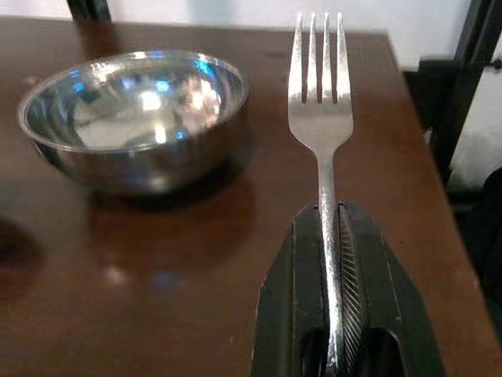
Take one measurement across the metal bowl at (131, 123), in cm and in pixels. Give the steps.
Actual size ≈ 14.7 cm
Edge pixels: (20, 123), (244, 123)
Size in pixels = 244 - 20 = 224 px
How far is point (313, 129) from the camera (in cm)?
13.0
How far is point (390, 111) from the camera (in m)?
0.40
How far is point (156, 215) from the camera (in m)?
0.26
